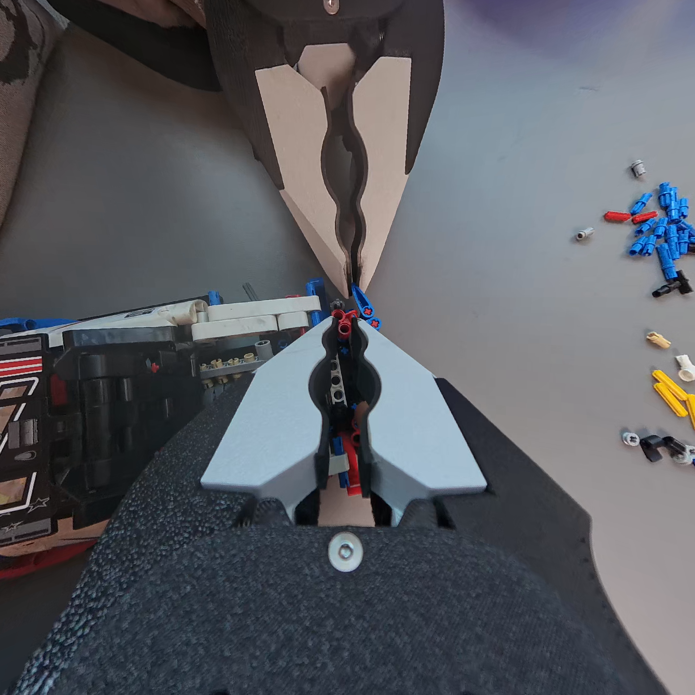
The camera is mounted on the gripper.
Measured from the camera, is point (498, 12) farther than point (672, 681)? yes
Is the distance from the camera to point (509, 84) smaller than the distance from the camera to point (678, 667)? no
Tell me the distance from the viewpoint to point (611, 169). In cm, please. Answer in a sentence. I'd say 20.5cm.
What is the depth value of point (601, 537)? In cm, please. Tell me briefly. Estimated at 17.1cm.
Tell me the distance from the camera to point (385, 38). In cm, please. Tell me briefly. Roughly 11.3cm from the viewpoint.
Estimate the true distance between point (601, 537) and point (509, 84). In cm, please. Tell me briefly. Roughly 30.7cm.
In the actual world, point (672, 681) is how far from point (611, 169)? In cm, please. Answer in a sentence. The distance is about 31.3cm.
